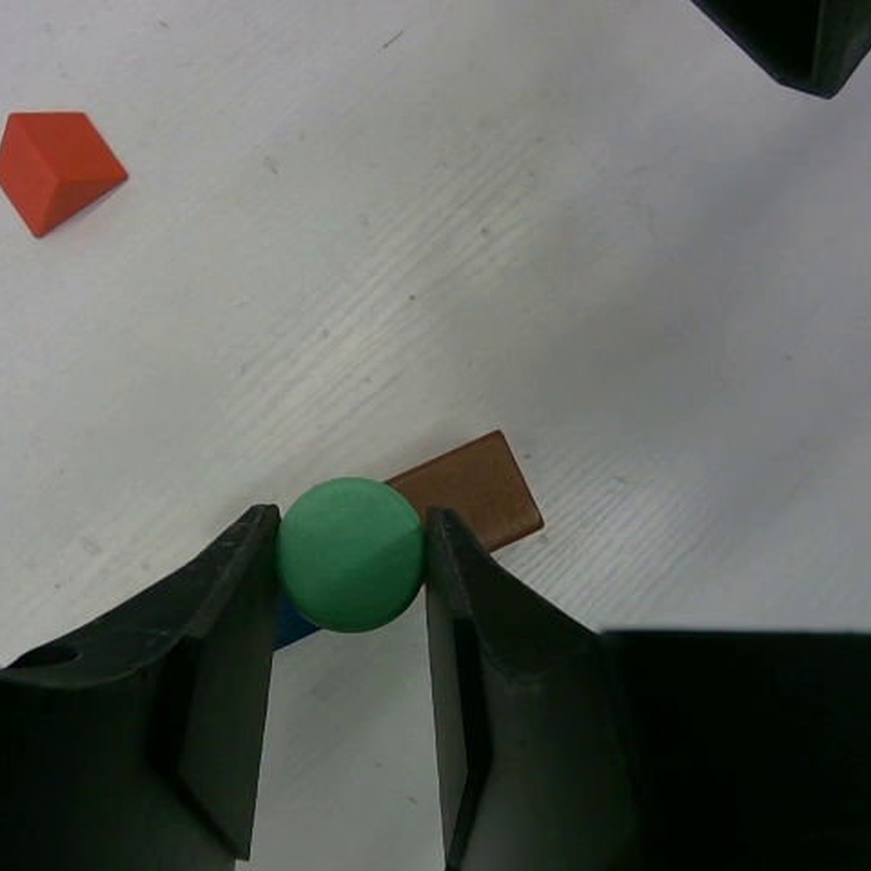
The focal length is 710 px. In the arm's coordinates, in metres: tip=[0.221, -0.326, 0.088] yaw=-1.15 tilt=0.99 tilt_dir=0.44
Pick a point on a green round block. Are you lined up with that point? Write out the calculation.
Green round block: pixel (351, 550)
Going straight down, the gripper lands at: (346, 557)
Gap right in the picture ≈ 0.002 m
Gap up in the picture ≈ 0.002 m
Picture right, in the arm's axes = (cos(yaw), sin(yaw)) = (cos(-1.15), sin(-1.15)) = (0.408, -0.913)
Picture up, in the arm's axes = (-sin(yaw), cos(yaw)) = (0.913, 0.408)
Move = gap right × picture right + gap up × picture up = 0.002 × (0.408, -0.913) + 0.002 × (0.913, 0.408) = (0.003, -0.001) m
Goal = tip + move = (0.221, -0.326) + (0.003, -0.001) = (0.224, -0.327) m
Distance to move = √(0.003² + (-0.001)²) = 0.003 m
Lined up (within 0.02 m)? 0.003 < 0.02, so yes
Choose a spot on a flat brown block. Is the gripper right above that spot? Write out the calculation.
Flat brown block: pixel (474, 494)
Going straight down, the gripper lands at: (346, 557)
Gap right in the picture ≈ 0.032 m
Gap up in the picture ≈ 0.017 m
Picture right, in the arm's axes = (cos(yaw), sin(yaw)) = (cos(-1.15), sin(-1.15)) = (0.408, -0.913)
Picture up, in the arm's axes = (-sin(yaw), cos(yaw)) = (0.913, 0.408)
Move = gap right × picture right + gap up × picture up = 0.032 × (0.408, -0.913) + 0.017 × (0.913, 0.408) = (0.029, -0.022) m
Goal = tip + move = (0.221, -0.326) + (0.029, -0.022) = (0.250, -0.348) m
Distance to move = √(0.029² + (-0.022)²) = 0.036 m
Lined up (within 0.02 m)? 0.036 ≥ 0.02, so no
